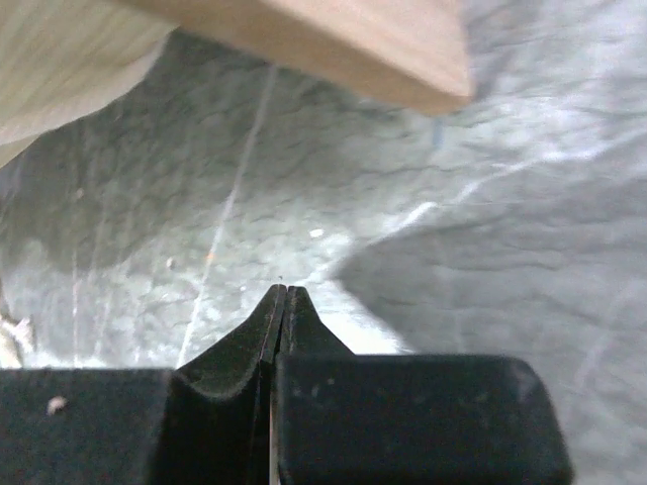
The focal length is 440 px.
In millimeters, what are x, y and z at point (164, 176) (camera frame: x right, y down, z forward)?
(-83, -35, 225)

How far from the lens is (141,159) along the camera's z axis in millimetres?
238

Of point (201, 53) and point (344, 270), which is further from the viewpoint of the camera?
point (201, 53)

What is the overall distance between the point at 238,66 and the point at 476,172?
114mm

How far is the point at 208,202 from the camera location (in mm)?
204

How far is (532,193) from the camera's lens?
0.120 metres

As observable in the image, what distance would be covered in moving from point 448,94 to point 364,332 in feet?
0.275

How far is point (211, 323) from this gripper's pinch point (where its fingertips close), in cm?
7.6

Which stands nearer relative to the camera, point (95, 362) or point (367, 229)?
point (367, 229)

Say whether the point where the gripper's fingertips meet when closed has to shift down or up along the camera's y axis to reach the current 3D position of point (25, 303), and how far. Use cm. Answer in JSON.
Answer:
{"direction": "down", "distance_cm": 3.4}

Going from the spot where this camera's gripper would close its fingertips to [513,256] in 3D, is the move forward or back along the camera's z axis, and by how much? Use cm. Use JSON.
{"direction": "back", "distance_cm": 2.4}

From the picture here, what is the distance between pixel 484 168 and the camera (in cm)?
12.8

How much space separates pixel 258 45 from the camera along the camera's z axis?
71 mm

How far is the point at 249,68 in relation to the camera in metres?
0.183

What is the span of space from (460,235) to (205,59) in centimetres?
14.3

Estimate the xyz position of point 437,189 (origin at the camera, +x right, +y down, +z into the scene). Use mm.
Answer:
(35, -16, 137)

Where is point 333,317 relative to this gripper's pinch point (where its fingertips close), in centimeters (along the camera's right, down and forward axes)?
(1.5, 1.0, 1.5)

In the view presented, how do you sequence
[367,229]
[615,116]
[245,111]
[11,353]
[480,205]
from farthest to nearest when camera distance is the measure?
[11,353] > [245,111] > [367,229] > [480,205] > [615,116]

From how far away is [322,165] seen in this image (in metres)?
0.163

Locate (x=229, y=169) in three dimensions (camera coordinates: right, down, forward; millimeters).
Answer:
(-42, -33, 194)

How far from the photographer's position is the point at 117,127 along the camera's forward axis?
0.251m

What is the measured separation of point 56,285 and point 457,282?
305 millimetres

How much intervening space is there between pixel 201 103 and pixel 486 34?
13.0 centimetres

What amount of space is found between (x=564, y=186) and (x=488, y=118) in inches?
1.10

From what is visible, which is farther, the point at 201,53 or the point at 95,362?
the point at 95,362

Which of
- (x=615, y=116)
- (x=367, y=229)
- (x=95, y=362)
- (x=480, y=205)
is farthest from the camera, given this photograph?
(x=95, y=362)

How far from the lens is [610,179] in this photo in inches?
4.32
